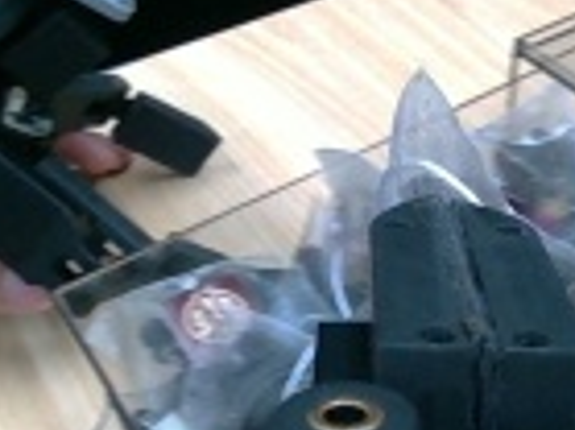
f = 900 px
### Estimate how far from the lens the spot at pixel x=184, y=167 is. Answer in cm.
38.3cm

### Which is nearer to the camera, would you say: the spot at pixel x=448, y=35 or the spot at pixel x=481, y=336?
the spot at pixel x=481, y=336

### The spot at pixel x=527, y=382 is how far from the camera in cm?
8.0cm

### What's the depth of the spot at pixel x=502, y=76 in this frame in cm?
43.1cm

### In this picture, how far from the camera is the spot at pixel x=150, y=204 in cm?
38.2cm

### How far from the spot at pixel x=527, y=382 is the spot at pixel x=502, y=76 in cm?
36.9cm

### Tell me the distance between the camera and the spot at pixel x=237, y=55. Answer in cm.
45.7cm

